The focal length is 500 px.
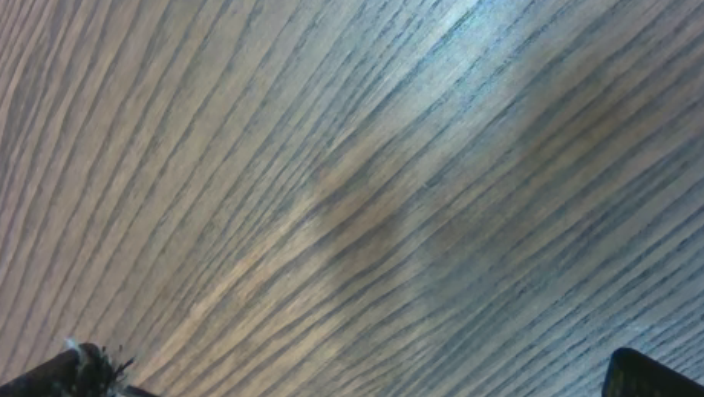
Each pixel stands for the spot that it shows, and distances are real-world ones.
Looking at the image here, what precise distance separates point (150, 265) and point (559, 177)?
161 millimetres

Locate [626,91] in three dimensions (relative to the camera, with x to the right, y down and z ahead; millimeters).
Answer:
(74, -29, 131)

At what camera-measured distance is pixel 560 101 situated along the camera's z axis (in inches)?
5.40

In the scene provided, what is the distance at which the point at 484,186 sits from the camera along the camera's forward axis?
0.495 ft

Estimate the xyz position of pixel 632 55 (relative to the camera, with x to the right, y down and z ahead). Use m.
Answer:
(0.074, -0.038, 0.128)

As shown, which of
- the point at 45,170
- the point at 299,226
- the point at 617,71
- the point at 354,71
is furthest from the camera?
the point at 45,170

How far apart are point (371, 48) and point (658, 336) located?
0.122 metres

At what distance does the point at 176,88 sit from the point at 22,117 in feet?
0.274

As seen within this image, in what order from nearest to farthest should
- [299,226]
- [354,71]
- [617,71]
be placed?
[617,71]
[354,71]
[299,226]

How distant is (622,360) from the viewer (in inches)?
3.52

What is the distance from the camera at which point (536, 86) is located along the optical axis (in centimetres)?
13.9

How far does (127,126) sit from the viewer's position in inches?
7.63

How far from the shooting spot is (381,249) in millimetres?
168

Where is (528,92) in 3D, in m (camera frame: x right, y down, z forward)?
(0.050, -0.030, 0.140)

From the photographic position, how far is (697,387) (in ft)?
0.247

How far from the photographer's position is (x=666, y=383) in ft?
0.254

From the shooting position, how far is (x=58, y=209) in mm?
219

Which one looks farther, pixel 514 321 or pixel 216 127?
pixel 216 127

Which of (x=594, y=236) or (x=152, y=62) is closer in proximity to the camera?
(x=594, y=236)

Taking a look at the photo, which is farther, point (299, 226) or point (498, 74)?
point (299, 226)

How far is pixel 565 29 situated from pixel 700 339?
0.317 ft

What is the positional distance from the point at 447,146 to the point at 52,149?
0.167 meters

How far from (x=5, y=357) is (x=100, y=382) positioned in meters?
0.220
